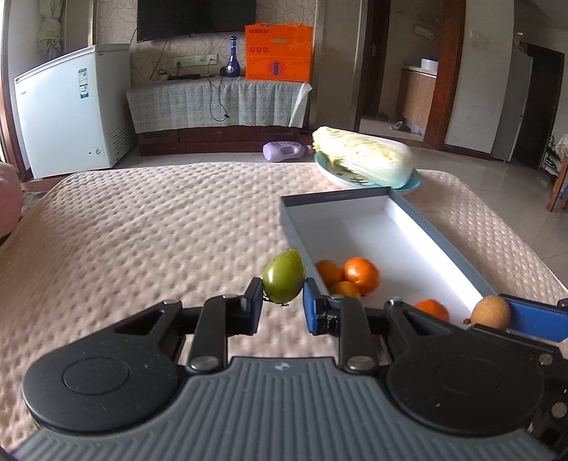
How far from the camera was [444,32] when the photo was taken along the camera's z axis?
1.70 metres

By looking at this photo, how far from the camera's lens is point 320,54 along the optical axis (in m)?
1.73

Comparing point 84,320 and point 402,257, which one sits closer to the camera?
point 84,320

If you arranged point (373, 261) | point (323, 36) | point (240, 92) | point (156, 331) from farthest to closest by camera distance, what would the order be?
1. point (323, 36)
2. point (240, 92)
3. point (373, 261)
4. point (156, 331)

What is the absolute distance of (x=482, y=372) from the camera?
0.149 feet

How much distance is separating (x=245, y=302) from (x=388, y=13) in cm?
375.7

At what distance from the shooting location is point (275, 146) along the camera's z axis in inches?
64.55

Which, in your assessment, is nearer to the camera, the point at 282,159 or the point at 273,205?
the point at 273,205

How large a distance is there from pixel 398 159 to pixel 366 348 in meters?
0.41

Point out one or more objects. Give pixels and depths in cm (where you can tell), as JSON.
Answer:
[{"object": "grey box", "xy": [440, 241], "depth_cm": 28.4}, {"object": "quilted bed", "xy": [142, 231], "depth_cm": 32.7}, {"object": "blue plate", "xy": [342, 173]}, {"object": "green fruit", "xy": [284, 276], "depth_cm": 14.7}]

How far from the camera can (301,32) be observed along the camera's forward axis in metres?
1.28

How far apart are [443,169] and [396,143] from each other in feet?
6.49

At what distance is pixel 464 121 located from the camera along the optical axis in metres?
2.12

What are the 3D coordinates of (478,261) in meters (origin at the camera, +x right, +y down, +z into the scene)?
(0.283, 0.056, 0.305)

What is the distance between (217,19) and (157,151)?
1.08 m

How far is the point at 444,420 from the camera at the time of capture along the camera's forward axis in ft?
0.12

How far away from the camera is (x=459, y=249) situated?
0.33 m

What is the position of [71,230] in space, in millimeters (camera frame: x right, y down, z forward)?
(-323, 12, 309)
